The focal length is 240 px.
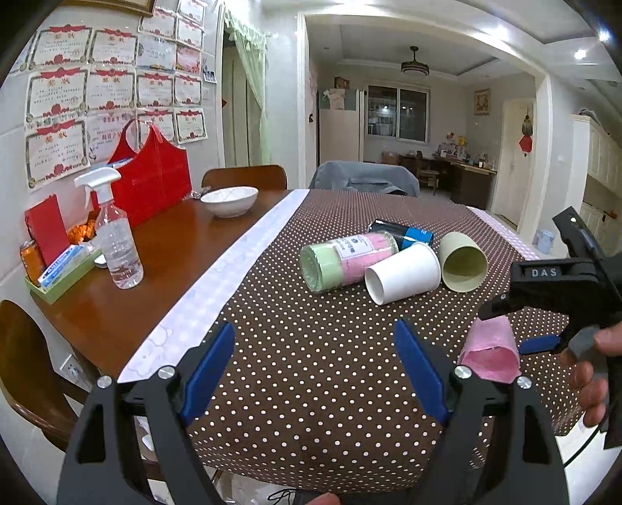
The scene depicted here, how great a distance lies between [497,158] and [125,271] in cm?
465.8

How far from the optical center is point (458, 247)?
0.982 feet

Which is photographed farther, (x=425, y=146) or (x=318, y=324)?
(x=425, y=146)

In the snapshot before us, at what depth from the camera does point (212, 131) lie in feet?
4.182

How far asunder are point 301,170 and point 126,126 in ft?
6.289

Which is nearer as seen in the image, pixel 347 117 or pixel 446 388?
pixel 446 388

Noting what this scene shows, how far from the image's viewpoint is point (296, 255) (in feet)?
1.386

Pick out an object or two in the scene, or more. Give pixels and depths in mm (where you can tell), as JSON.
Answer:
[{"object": "white paper cup", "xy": [404, 272], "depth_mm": 283}, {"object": "white bowl", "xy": [229, 200]}, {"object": "green-and-pink jar", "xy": [342, 260], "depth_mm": 303}, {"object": "red bag", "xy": [152, 175], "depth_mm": 643}, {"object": "spray bottle", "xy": [116, 241], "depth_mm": 305}, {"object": "blue-banded black can", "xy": [408, 232], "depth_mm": 363}]

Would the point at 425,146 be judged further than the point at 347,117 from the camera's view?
Yes

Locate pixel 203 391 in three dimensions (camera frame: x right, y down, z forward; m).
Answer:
(-0.040, 0.048, 0.072)

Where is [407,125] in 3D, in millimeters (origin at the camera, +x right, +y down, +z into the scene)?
(2001, -2855, 4158)

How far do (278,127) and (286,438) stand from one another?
2.511 m

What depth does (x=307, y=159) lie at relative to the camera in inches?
102.04

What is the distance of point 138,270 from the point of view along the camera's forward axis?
0.349 m

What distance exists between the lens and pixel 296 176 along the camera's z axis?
240.9cm

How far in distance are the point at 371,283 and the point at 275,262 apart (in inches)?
6.61

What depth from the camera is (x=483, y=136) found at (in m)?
3.152

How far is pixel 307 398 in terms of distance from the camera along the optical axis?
187 millimetres
